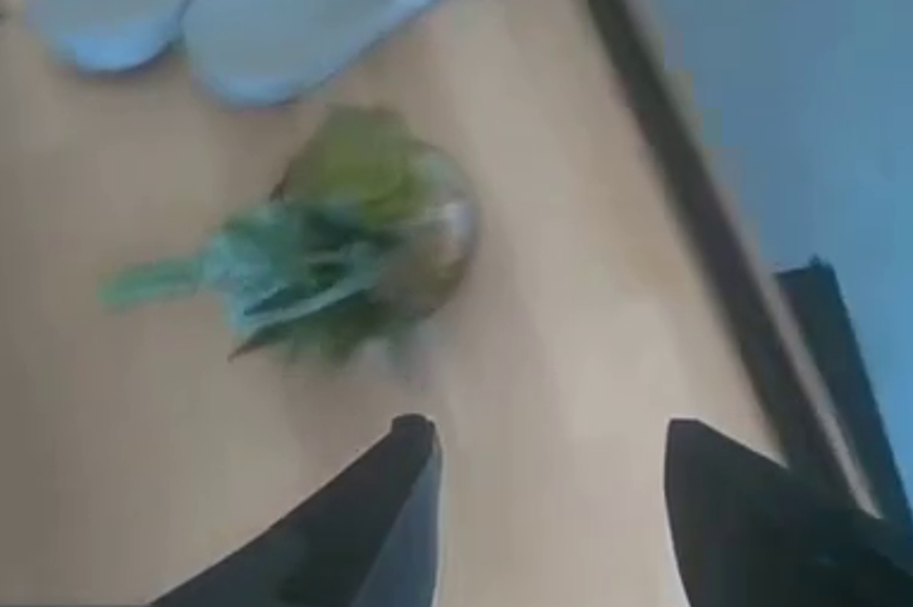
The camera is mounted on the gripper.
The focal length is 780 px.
Does the extended centerline of the gripper come within 3.5 cm of the small green potted plant?
[A] No
[B] Yes
[A] No
how far away is the small green potted plant from the camera in this shot
[A] 32.7 cm
[B] 218.3 cm
[C] 116.0 cm
[D] 61.6 cm
[A] 32.7 cm
